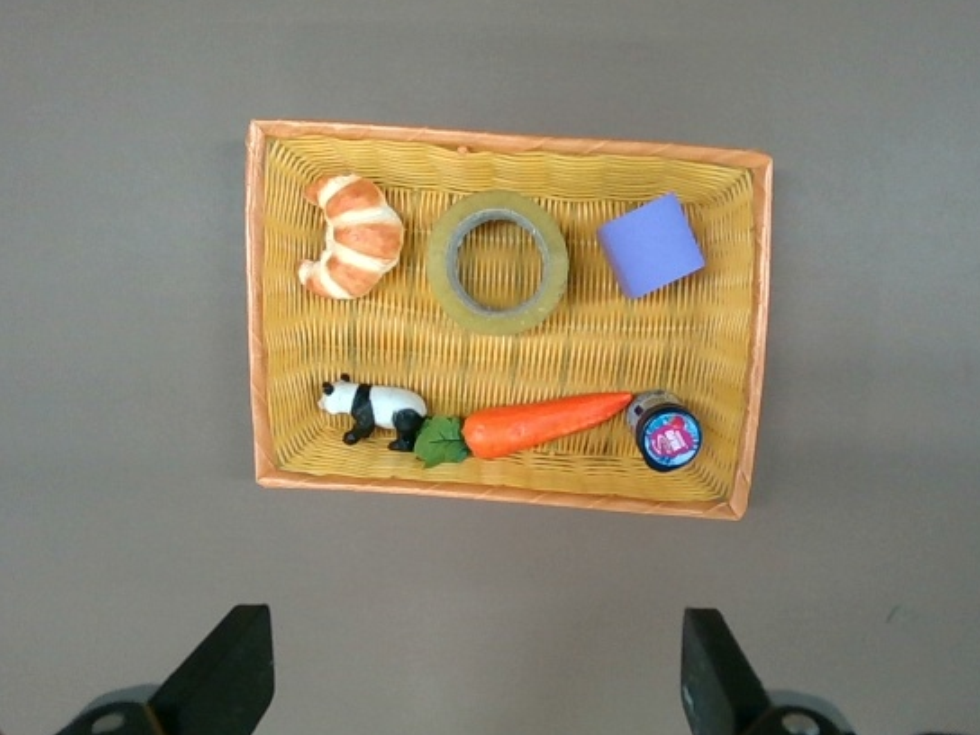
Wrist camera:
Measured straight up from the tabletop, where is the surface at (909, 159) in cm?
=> It's 0.0 cm up.
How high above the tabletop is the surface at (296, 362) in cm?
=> It's 1.9 cm up.
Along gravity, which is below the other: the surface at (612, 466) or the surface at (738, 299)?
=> It's the surface at (612, 466).
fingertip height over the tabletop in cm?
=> The tips are 44.5 cm up.
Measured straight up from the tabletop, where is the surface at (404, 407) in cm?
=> It's 3.2 cm up.
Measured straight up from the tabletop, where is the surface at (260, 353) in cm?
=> Its height is 5.0 cm.
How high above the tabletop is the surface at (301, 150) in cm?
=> It's 3.8 cm up.
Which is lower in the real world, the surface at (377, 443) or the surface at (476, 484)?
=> The surface at (377, 443) is lower.
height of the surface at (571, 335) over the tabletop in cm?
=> It's 0.0 cm up.
